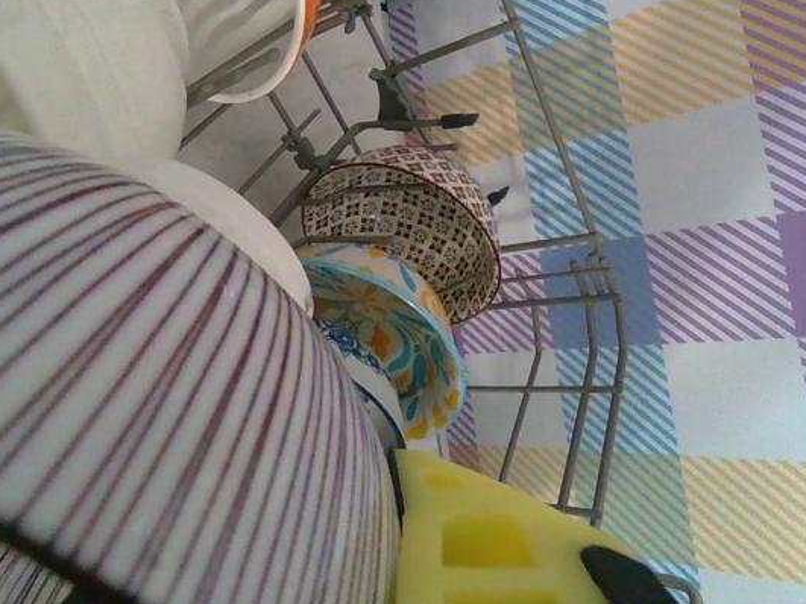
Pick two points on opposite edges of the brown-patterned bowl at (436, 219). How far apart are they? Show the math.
True size ≈ 10.7 cm
Edges: (331, 169), (500, 270)
Size in the image = √((500 − 331)² + (270 − 169)²) = 197 px
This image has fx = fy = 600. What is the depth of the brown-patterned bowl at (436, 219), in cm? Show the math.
Distance = focal length × true size ÷ size in the image = 600 × 10.7 ÷ 197 = 32.6 cm
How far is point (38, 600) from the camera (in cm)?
11.8
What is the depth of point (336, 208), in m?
0.338
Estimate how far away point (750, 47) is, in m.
0.422
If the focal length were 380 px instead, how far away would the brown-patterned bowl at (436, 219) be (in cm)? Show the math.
Distance = focal length × true size ÷ size in the image = 380 × 10.7 ÷ 197 = 20.6 cm
